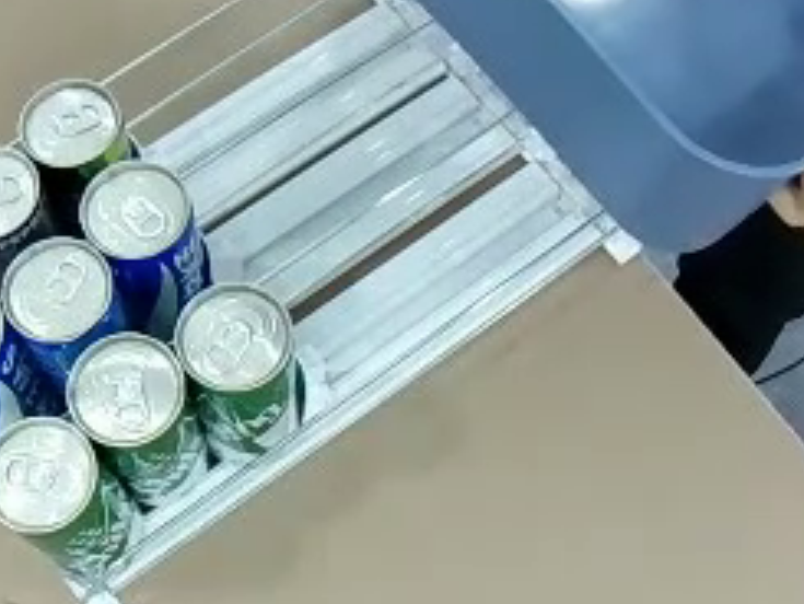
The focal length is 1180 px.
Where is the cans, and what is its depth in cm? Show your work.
Pixel: (63, 356)
Endpoints: (20, 337), (120, 297)
Span in pixels = √((120 - 20)² + (337 - 297)²) = 108 px
Physical span ≈ 4.9 cm
Depth = focal length · physical span / span in pixels = 1180 · 4.9 / 108 = 53.5 cm
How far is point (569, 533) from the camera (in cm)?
62.0
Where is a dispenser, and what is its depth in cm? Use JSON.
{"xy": [375, 172], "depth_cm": 69.4}
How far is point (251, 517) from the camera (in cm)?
63.2
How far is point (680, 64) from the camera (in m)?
0.480
